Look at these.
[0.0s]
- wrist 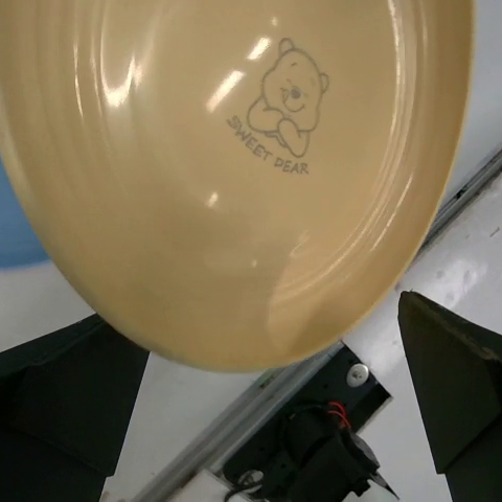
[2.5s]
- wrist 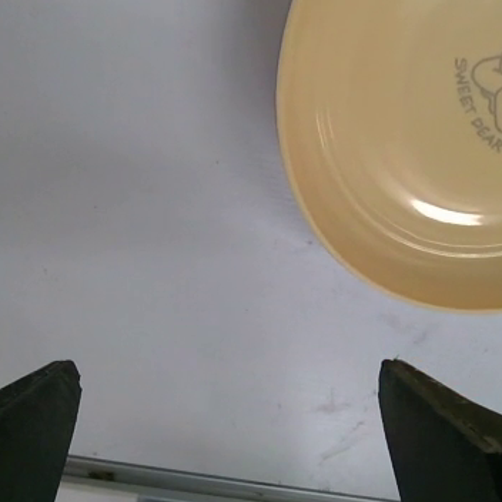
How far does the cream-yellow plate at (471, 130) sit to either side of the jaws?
3.9 in to the right
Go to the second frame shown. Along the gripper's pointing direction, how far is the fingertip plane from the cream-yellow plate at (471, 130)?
Around 4.7 in
